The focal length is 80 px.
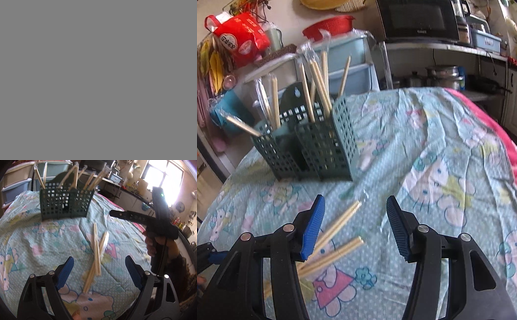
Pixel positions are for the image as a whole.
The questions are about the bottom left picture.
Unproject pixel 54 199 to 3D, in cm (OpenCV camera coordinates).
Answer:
(-12.8, -11.2, 17.2)

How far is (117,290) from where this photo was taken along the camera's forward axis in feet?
0.42

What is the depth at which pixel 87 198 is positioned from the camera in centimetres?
23.0

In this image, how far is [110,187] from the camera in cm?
142.3

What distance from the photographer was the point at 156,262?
0.429ft

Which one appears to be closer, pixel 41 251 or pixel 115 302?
pixel 115 302

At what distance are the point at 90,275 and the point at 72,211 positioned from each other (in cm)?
20.4

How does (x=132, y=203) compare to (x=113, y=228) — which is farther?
(x=132, y=203)

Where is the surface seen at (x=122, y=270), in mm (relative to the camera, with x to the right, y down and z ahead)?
(62, 79, 170)

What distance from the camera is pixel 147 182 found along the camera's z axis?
4.169 ft

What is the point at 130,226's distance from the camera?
36.8 cm

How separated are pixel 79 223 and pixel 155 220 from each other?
0.22m

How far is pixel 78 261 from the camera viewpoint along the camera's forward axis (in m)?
0.15

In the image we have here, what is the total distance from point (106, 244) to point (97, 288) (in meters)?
0.12

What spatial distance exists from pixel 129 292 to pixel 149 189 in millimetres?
2254

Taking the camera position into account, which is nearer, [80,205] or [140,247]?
[80,205]

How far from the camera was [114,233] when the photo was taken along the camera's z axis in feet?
0.88
